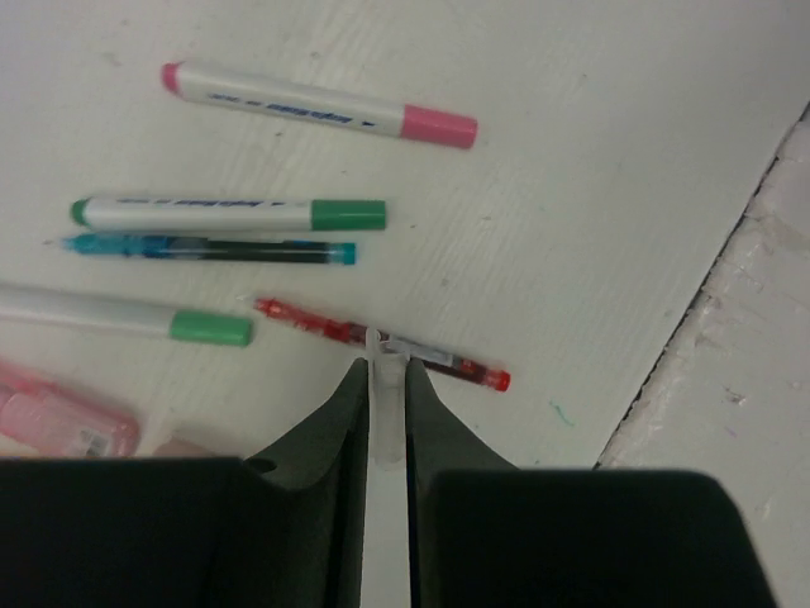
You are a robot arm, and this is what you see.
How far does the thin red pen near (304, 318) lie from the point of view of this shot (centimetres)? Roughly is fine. 21 cm.
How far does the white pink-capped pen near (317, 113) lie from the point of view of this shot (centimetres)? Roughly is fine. 19 cm.
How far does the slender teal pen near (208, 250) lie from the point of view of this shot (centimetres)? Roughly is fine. 20 cm.
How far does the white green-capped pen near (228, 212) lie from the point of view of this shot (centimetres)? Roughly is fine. 19 cm.
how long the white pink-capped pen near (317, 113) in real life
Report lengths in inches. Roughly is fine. 5 in.
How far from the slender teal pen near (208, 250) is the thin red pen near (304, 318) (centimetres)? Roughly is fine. 5 cm.
